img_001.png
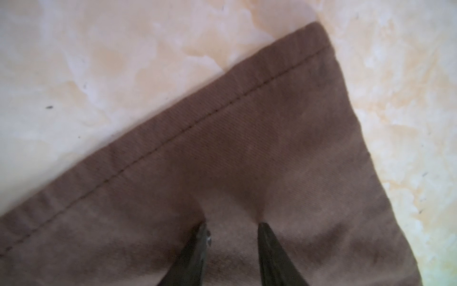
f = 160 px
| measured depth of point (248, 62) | 8 cm |
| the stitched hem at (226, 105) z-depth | 8 cm |
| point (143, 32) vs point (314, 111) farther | point (314, 111) |
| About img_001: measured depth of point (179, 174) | 9 cm |
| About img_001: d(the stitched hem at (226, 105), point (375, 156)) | 11 cm |
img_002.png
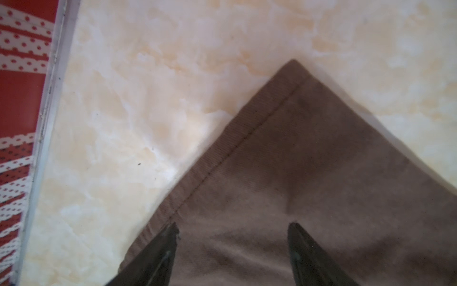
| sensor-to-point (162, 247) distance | 8 cm |
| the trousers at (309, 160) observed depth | 10 cm |
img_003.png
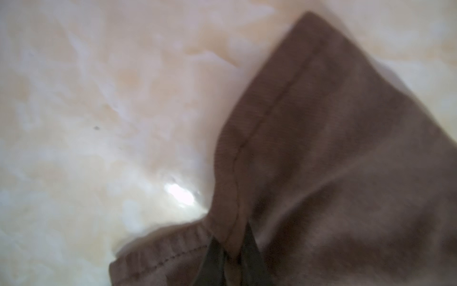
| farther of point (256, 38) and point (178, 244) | point (178, 244) |
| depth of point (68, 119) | 9 cm |
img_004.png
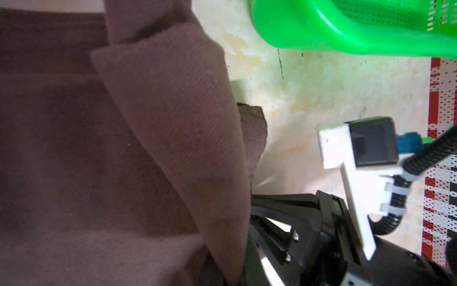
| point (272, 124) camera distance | 20 cm |
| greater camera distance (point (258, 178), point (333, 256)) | point (258, 178) |
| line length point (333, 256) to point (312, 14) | 15 cm |
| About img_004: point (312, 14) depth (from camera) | 9 cm |
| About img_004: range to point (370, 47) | 10 cm |
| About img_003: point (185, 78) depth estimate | 8 cm |
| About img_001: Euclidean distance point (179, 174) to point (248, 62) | 7 cm |
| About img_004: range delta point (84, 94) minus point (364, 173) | -2 cm |
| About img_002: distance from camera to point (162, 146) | 11 cm |
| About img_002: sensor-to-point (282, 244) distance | 12 cm |
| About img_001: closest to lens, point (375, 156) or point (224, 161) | point (224, 161) |
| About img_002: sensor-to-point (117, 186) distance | 13 cm |
